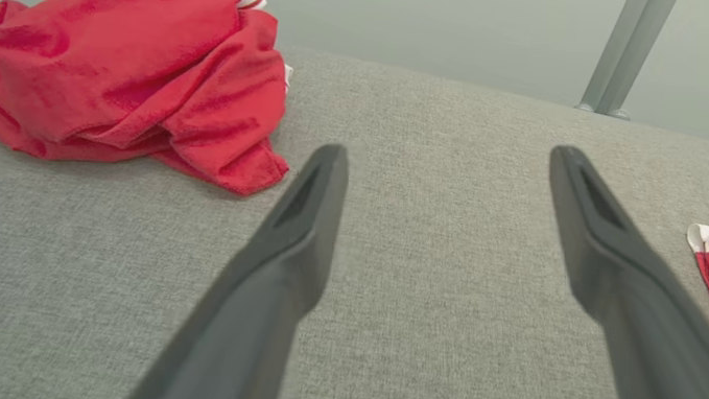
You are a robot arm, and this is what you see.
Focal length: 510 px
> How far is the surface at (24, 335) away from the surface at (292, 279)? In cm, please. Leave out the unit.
17.9
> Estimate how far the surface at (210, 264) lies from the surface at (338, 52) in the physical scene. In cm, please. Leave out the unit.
55.6
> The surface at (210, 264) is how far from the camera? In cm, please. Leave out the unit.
24.7
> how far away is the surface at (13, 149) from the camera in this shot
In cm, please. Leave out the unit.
28.0
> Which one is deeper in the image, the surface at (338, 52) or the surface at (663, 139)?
surface at (338, 52)
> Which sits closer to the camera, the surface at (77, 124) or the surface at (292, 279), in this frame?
surface at (292, 279)
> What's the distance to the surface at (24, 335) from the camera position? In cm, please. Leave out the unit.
21.5
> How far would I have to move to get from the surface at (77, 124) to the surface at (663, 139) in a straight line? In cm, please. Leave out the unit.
44.6
